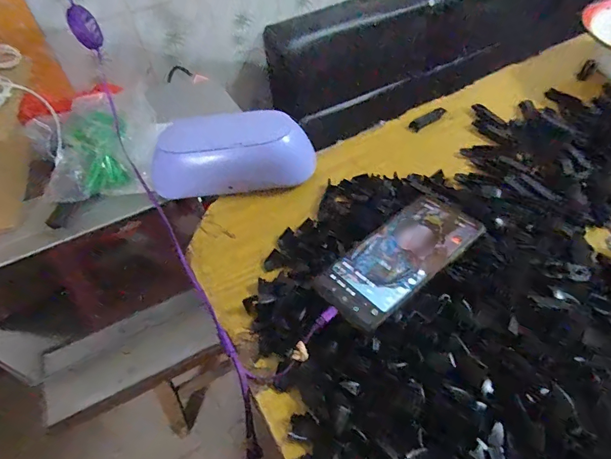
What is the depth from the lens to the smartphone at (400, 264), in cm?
37.6
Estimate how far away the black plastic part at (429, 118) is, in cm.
56.6
